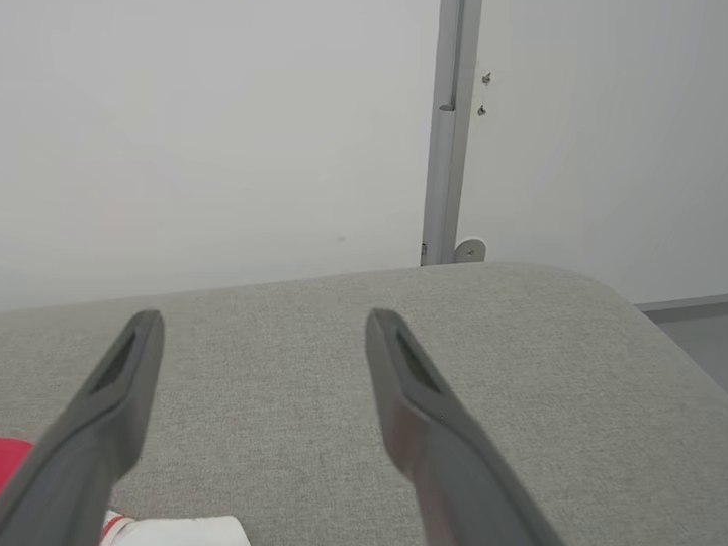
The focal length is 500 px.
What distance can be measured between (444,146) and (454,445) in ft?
2.032

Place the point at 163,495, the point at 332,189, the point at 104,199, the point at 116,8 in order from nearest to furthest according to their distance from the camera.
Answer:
1. the point at 163,495
2. the point at 116,8
3. the point at 104,199
4. the point at 332,189

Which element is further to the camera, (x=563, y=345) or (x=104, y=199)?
(x=104, y=199)

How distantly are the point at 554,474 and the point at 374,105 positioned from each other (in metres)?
0.400

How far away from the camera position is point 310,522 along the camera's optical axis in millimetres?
284

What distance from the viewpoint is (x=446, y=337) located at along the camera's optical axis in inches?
16.84

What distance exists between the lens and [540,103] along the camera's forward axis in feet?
2.217

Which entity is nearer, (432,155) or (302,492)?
(302,492)

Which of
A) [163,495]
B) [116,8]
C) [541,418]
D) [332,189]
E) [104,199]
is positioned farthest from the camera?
[332,189]

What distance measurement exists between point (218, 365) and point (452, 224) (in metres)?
0.449

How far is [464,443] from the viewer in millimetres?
80

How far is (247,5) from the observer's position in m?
0.472

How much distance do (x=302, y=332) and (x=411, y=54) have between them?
1.077ft

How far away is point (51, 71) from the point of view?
1.467 ft

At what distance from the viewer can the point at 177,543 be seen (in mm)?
237

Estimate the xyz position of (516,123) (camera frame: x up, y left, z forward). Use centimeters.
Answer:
(19.1, -18.9, 68.2)

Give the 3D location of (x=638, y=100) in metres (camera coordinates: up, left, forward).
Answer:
(0.224, -0.348, 0.713)

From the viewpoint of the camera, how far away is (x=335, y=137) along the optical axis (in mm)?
577

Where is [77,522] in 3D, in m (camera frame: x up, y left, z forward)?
(-0.033, 0.037, 0.062)

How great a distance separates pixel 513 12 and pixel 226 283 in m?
0.470

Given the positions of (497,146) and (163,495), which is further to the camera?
(497,146)

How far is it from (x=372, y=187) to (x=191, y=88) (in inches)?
9.75

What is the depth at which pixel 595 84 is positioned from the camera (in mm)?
681
